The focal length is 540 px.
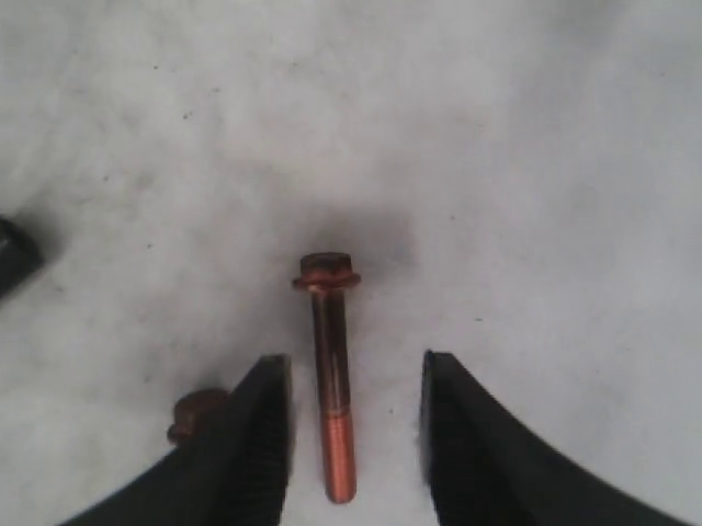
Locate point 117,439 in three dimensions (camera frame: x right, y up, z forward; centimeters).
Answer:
(-6.7, -5.7, 15.7)

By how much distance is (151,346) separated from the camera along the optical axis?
6.26 inches

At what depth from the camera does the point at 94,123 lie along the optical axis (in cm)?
15.6

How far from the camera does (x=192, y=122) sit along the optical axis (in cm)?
16.2

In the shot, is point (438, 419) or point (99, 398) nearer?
point (438, 419)

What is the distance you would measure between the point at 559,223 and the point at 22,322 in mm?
172

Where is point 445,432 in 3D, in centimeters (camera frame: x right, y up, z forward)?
(1.6, -3.3, 9.4)

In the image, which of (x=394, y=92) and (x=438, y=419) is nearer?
(x=438, y=419)

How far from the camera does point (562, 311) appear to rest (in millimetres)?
193

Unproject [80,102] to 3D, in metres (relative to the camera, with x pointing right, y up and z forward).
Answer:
(-0.077, 0.039, 0.155)

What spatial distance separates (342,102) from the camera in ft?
0.571

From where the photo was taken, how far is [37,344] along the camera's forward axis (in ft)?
0.498

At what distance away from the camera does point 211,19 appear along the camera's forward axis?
16.4 cm

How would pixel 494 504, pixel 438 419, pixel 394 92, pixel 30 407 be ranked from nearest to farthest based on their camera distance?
pixel 494 504 < pixel 438 419 < pixel 30 407 < pixel 394 92

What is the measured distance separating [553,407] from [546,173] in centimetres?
8.2

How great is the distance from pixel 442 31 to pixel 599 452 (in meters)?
0.158

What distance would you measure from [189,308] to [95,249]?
31 mm

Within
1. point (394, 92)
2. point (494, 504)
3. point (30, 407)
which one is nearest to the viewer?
point (494, 504)

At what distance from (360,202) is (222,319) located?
0.057m

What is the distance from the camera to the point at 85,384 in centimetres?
15.5

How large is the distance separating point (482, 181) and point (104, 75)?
0.400ft

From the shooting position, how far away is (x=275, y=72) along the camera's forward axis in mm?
169
